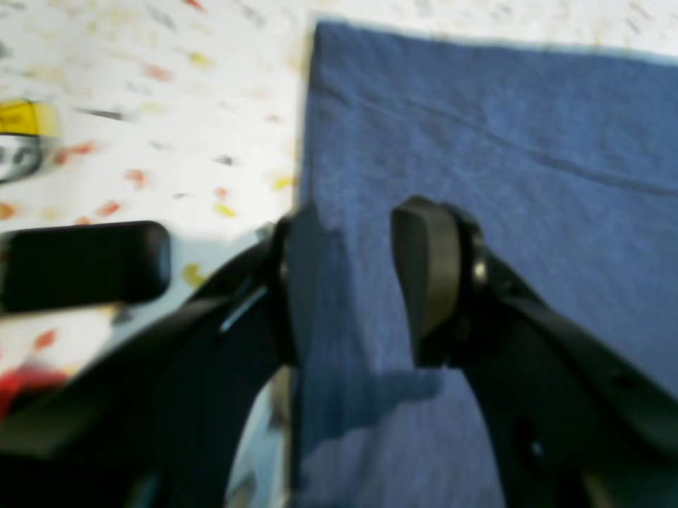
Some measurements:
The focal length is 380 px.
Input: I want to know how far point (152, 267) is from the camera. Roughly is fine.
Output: approximately 19 centimetres
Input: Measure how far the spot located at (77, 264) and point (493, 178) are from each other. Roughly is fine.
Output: approximately 22 centimetres
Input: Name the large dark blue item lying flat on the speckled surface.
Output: It is a piece of dark blue cloth.
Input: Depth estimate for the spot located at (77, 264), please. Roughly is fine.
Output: approximately 19 centimetres
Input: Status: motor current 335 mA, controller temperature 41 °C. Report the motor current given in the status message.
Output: The motor current is 335 mA.
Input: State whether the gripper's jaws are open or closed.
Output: Open.
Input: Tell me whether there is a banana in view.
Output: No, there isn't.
